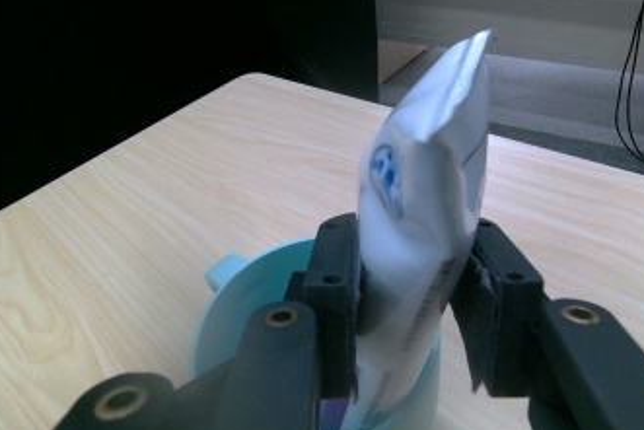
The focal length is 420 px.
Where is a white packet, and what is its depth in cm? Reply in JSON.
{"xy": [423, 162], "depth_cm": 6.8}
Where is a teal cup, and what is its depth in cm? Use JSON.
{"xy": [248, 283], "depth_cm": 17.5}
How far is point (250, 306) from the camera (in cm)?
17.7
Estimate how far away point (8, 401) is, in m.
0.260
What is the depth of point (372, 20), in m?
1.358
